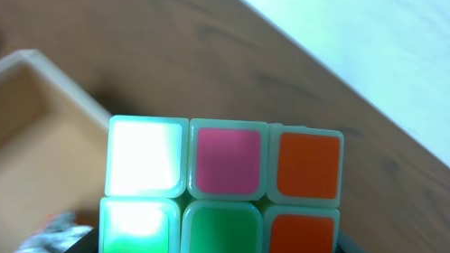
**Would rotating the camera to the left push the box at [19, 123] further from the centre of view?**
no

**Is a left pan the correct fix for the box at [19, 123] being off-centre?**
yes

